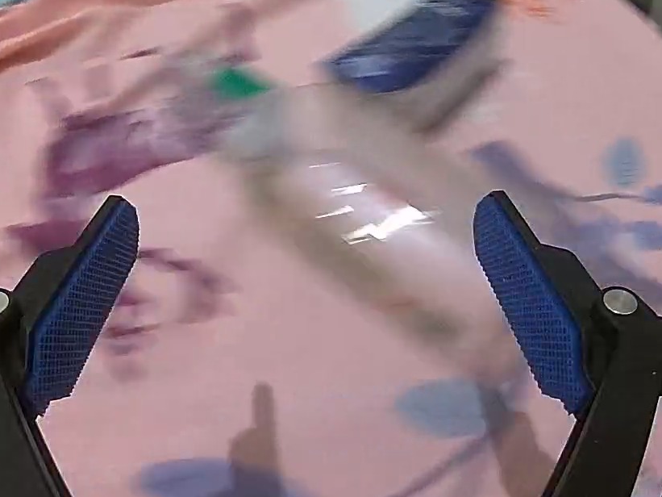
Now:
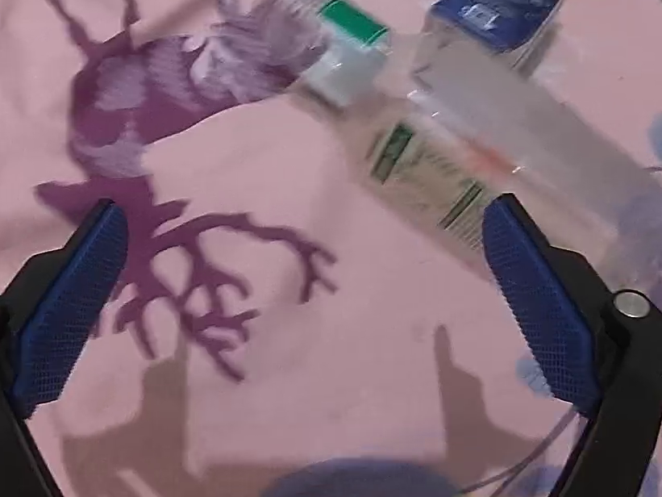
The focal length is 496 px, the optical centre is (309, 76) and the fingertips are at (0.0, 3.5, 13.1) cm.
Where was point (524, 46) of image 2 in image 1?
[421, 89]
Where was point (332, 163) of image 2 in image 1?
[240, 207]
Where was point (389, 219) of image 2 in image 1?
[280, 255]
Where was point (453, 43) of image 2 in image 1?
[317, 97]
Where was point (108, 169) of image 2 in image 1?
[66, 214]
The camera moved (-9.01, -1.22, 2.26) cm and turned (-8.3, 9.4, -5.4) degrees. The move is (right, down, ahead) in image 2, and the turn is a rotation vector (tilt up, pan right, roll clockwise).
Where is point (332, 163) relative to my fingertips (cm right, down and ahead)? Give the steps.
Match in image 1: (240, 207)
Lens distortion: small
Corrected for the turn = (240, 207) rotated by (8.3, -9.4, 5.4) degrees = (148, 125)
Parallax in x = 148 - 332 = -184 px
Pixels from centre = 148 - 309 = -161 px
Depth = (focal length × move right - pixels from centre × move ahead) / parallax = (496 × (-9.01) - (-161) × 2.26) / (-184) = (-4468.96 - (-363.86)) / (-184) = -4105.1 / (-184) = 22.3 cm
Right of the camera = (x - centre x) × depth / focal length = (332 - 309) × 22.3 / 496 = 1.0 cm
Down from the camera = (y - centre y) × depth / focal length = (163 - 76) × 22.3 / 496 = 3.9 cm
Offset = (right, down, depth) - fingertips = (1.0, 3.9, 22.3) - (0.0, 3.5, 13.1) = (1.0, 0.4, 9.2) cm
Would closing now pinch that exact spot? no
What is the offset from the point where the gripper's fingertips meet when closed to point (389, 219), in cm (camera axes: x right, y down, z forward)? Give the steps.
Match in image 1: (280, 255)
Lens distortion: small
Corrected for the turn = (280, 255) rotated by (8.3, -9.4, 5.4) degrees = (186, 173)
Parallax in x = 186 - 389 = -203 px
Pixels from centre = 186 - 309 = -123 px
Depth = (focal length × move right - pixels from centre × move ahead) / parallax = (496 × (-9.01) - (-123) × 2.26) / (-203) = (-4468.96 - (-277.98)) / (-203) = -4190.98 / (-203) = 20.6 cm
Right of the camera ≈ 3.5 cm
Down from the camera ≈ 6.2 cm
Offset = (right, down, depth) - fingertips = (3.5, 6.2, 20.6) - (0.0, 3.5, 13.1) = (3.5, 2.7, 7.5) cm
Would closing now pinch that exact spot? no
